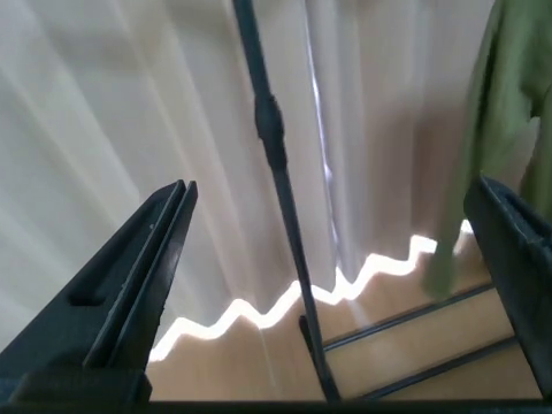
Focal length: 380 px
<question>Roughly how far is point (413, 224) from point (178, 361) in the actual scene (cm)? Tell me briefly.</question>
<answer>Around 74.8 cm, point to point.</answer>
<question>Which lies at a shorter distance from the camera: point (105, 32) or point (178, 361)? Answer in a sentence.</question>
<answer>Point (105, 32) is in front.</answer>
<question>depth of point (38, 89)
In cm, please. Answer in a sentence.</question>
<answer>It's 52.8 cm away.</answer>
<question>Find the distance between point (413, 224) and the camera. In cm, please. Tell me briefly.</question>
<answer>Depth: 97.5 cm.</answer>
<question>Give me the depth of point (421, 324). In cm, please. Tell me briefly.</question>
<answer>Roughly 100.1 cm from the viewpoint.</answer>
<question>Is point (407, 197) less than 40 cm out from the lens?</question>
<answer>no</answer>
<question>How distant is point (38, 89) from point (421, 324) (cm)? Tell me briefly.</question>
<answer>roughly 99.0 cm</answer>
